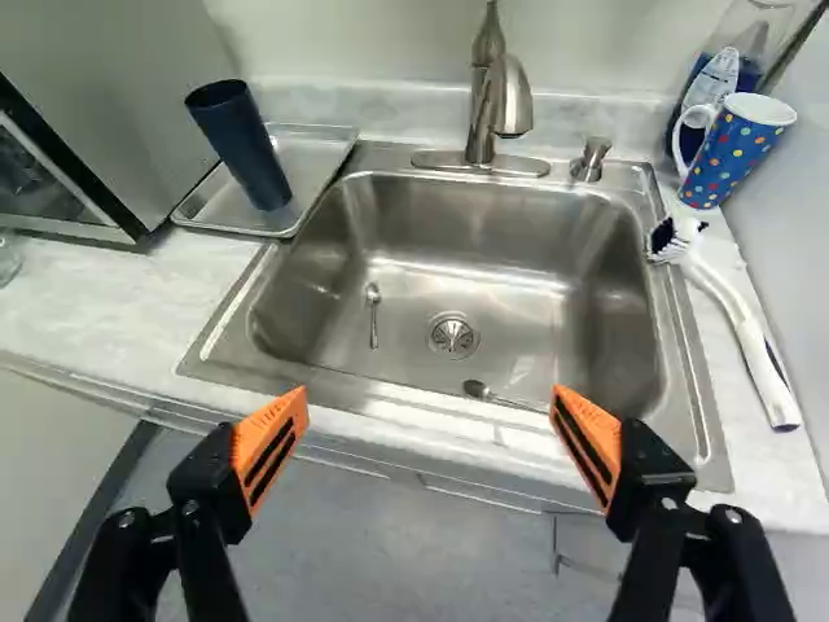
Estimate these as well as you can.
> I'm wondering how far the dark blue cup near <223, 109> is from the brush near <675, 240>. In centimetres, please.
Around 61.7 centimetres.
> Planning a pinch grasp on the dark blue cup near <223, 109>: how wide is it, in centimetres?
Something like 7.5 centimetres.
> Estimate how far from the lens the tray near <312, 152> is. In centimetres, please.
63.7 centimetres from the camera.
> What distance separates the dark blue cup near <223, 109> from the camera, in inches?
It's about 15.8 inches away.
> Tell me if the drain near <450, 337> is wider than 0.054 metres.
yes
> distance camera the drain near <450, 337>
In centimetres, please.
Close to 64.7 centimetres.
